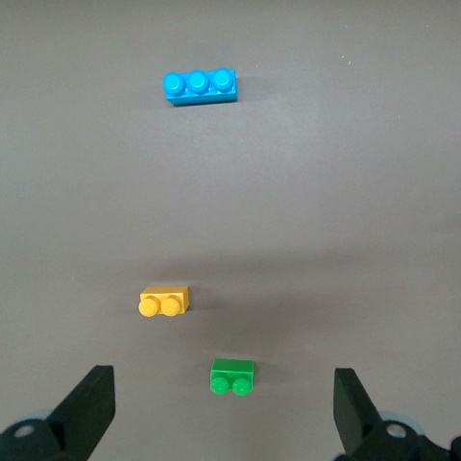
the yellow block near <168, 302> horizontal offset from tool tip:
10.3 cm to the left
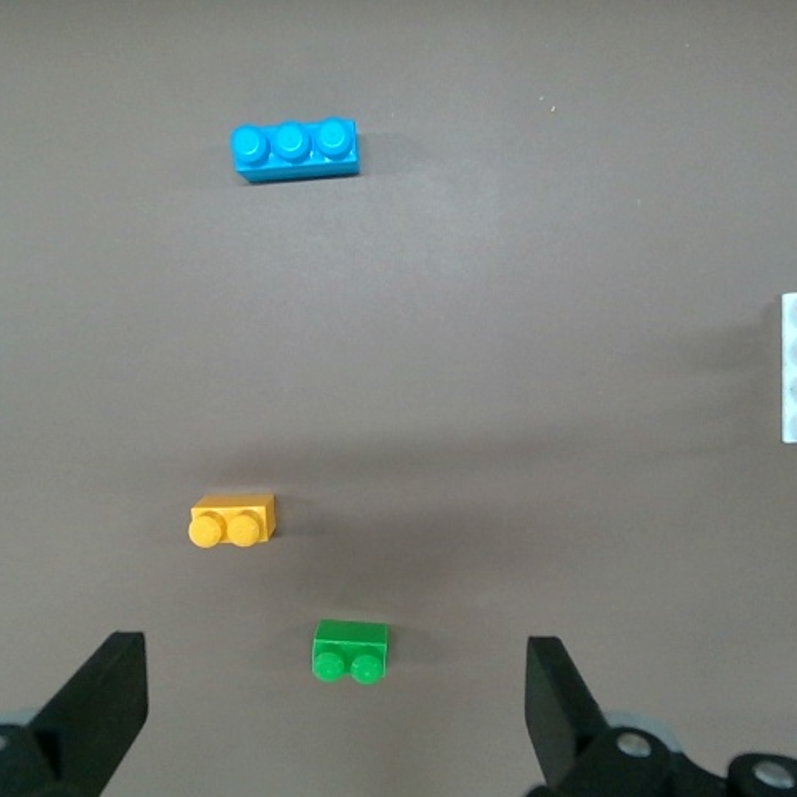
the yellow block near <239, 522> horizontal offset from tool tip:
10.3 cm to the left
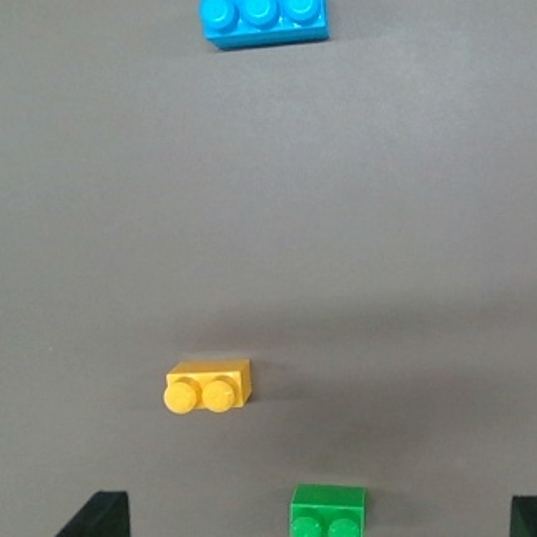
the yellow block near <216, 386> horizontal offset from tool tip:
10.9 cm to the left
